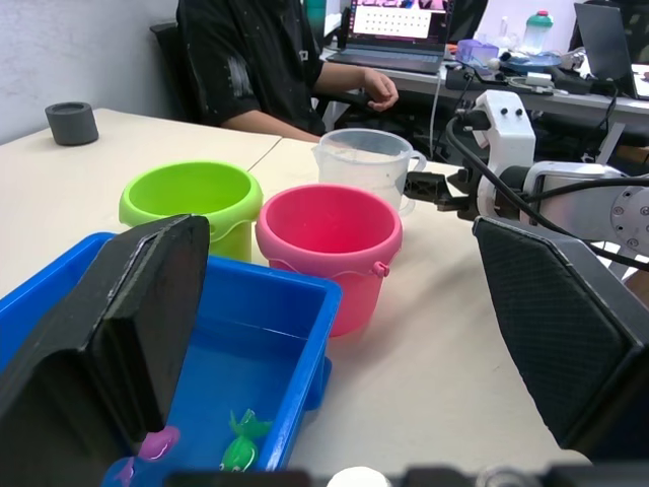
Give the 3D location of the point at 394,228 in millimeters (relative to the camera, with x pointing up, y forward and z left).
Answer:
(8, 310, -55)

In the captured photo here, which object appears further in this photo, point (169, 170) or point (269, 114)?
point (269, 114)

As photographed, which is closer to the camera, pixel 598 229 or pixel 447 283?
pixel 598 229

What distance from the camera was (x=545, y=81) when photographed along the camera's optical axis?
1.018 m

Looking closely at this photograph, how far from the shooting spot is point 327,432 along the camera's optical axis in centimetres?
27.6

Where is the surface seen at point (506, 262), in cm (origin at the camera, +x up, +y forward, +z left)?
(-0.5, 8.7, -4.0)

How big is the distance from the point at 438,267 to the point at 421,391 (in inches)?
6.77

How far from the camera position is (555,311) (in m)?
0.070

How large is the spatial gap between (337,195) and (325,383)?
16.2cm

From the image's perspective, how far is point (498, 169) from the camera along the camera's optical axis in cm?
33.0

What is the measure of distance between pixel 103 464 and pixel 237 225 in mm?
274

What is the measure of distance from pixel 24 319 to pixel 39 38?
718 millimetres

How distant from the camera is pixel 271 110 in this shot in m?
0.934

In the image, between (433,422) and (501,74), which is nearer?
(433,422)

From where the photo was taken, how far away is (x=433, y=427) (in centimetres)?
28.7

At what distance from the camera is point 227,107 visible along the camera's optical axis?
86.6 cm

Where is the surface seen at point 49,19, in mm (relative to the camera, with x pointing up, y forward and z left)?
(409, 747, 512)

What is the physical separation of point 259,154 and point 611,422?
71.5 centimetres

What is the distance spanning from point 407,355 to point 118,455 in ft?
0.976

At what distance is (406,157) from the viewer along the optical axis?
39.8 cm

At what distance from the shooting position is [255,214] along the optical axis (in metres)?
0.345

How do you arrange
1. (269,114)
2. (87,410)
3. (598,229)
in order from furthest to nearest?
(269,114) > (598,229) > (87,410)

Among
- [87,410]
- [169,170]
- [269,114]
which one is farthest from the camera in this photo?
[269,114]
